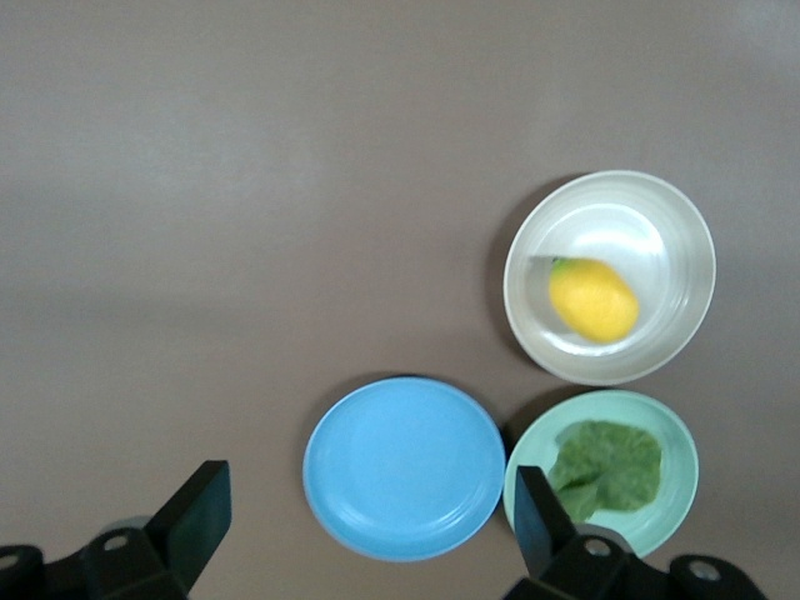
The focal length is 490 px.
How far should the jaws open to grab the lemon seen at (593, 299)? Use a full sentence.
Measured across, the lemon seen at (593, 299) comes to 6.0 centimeters.
